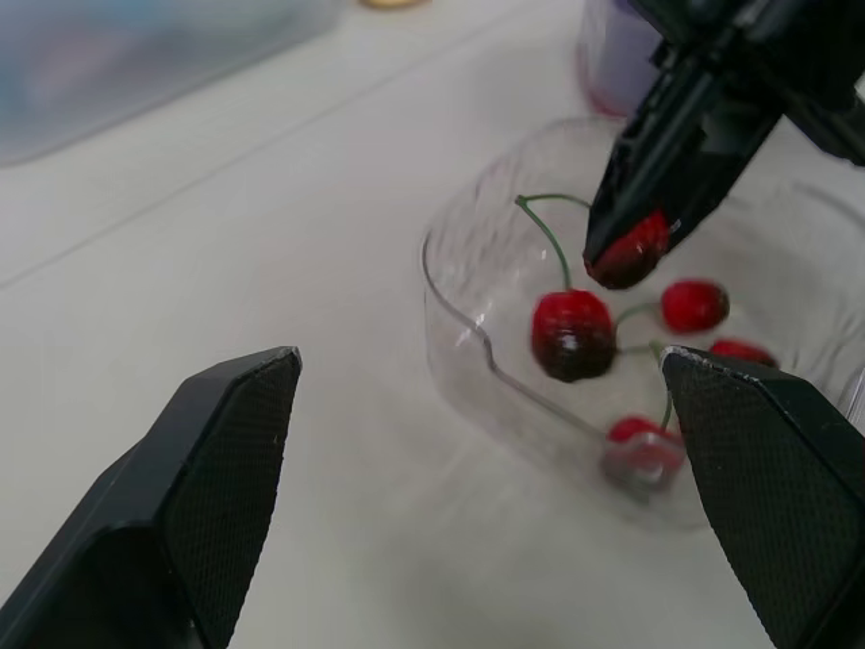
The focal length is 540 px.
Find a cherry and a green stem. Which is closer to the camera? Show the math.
Cherry: at (695, 304), depth ≈ 24.5 cm
Green stem: at (565, 267), depth ≈ 28.9 cm
Depths: 24.5 < 28.9
Answer: cherry
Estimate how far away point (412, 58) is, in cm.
44.0
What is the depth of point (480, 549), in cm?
19.5
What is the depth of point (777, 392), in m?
0.07
